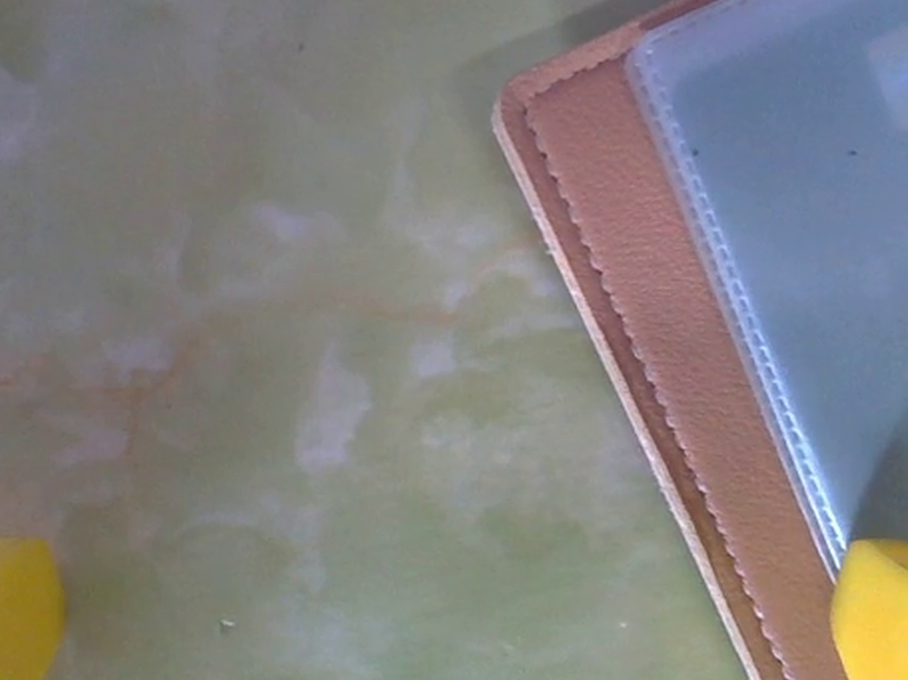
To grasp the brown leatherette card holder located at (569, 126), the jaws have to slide right.
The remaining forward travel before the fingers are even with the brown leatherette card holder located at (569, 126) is 2.5 cm.
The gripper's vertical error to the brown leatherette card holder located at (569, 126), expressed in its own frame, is 4.2 cm up.
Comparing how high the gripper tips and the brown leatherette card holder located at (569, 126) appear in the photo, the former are lower.
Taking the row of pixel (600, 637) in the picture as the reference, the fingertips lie above it.
